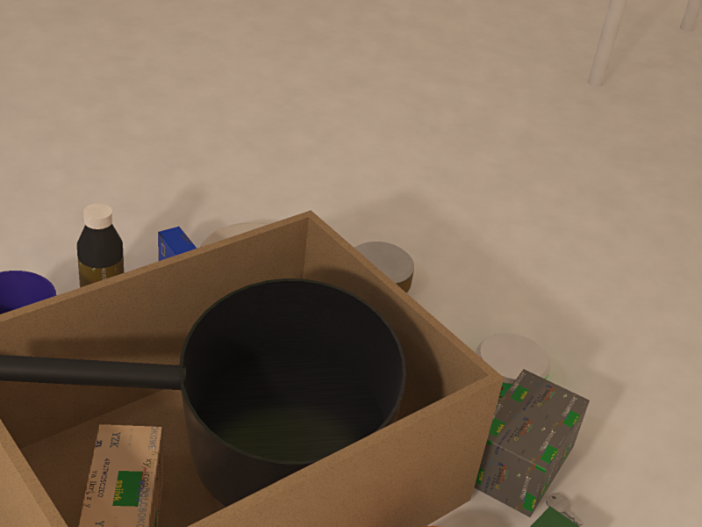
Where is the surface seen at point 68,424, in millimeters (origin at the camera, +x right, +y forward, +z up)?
(-286, 1013, -163)

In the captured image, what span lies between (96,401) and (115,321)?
0.100 metres

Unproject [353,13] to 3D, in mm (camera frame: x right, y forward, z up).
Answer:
(4, 1918, 479)

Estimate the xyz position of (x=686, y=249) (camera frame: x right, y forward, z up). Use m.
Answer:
(0.470, 1.398, 0.020)

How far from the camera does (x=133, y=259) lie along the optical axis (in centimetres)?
125.0

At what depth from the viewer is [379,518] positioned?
2.949ft

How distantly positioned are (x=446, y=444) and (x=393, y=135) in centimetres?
75.6

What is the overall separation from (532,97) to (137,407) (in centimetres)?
96.2

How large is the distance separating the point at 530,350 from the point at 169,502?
0.439 metres

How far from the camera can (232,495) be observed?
886mm

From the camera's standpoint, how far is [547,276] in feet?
4.309

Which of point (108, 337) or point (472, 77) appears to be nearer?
point (108, 337)

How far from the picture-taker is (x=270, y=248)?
105.5 centimetres

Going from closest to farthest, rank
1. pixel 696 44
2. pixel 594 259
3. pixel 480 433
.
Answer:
pixel 480 433 → pixel 594 259 → pixel 696 44

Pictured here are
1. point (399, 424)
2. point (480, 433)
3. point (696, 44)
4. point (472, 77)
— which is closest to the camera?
point (399, 424)

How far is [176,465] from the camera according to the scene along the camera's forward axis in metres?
0.993

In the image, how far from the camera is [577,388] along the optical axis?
45.18 inches

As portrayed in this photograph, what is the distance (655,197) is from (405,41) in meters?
0.583

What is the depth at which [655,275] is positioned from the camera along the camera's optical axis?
4.397 feet

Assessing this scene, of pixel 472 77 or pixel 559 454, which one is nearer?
pixel 559 454

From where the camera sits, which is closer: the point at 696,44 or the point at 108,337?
the point at 108,337

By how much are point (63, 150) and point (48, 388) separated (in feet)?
1.820

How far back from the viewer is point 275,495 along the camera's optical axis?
768 mm
